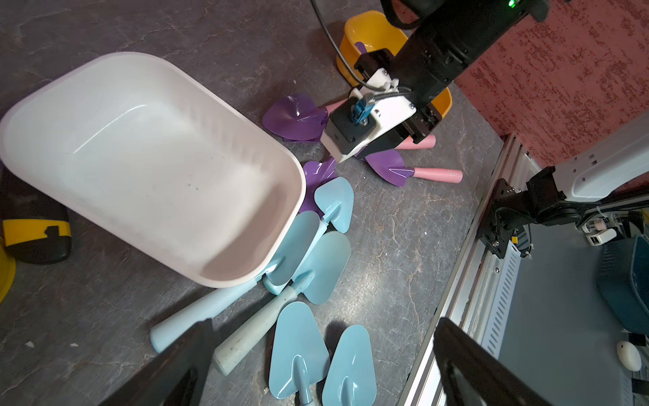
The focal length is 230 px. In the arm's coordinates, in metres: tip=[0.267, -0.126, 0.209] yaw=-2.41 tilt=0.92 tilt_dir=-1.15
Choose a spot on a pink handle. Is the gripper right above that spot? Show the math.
Pink handle: at (433, 174)
Spot straight below the gripper: (259, 312)
Offset right in the image ≈ 0.309 m
Offset up in the image ≈ 0.225 m
Image right, in the arm's axes = (cos(yaw), sin(yaw)) = (cos(-2.41), sin(-2.41)) = (-0.744, -0.668)
Image up, in the arm's axes = (-sin(yaw), cos(yaw)) = (0.668, -0.744)
Move = offset right · image right + offset up · image up = 0.309 · (-0.744, -0.668) + 0.225 · (0.668, -0.744) = (-0.080, -0.374) m
Target = tip + move = (0.267, -0.126) + (-0.080, -0.374) = (0.187, -0.500) m
Length of the move = √((-0.080)² + (-0.374)²) = 0.382 m
Lined up (within 0.02 m)? 0.382 ≥ 0.02, so no
